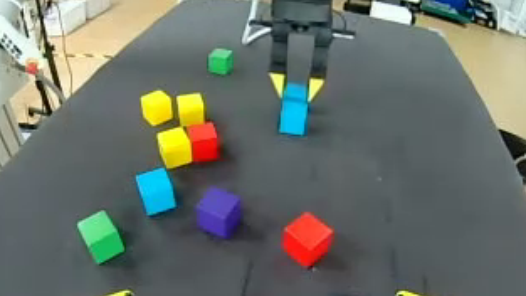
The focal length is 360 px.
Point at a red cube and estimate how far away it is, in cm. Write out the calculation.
Position in the image: (306, 239)
Opposite edges: (291, 256), (323, 223)
Size in the image = √((323 − 291)² + (256 − 223)²) = 46 px
Physical size ≈ 3.9 cm
Distance from the camera = focal length × physical size / size in the image = 360 × 3.9 / 46 = 30.5 cm
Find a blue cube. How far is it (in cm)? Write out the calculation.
Position in the image: (157, 189)
Opposite edges: (150, 172), (163, 211)
Size in the image = √((163 − 150)² + (211 − 172)²) = 41 px
Physical size ≈ 3.8 cm
Distance from the camera = focal length × physical size / size in the image = 360 × 3.8 / 41 = 33.4 cm
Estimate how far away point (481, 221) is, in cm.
34.4
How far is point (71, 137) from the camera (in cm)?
41.1
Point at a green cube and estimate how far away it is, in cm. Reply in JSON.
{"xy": [96, 227], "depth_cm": 27.5}
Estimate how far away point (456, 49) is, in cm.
282.1
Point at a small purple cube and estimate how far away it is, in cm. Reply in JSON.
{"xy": [220, 209], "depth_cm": 30.4}
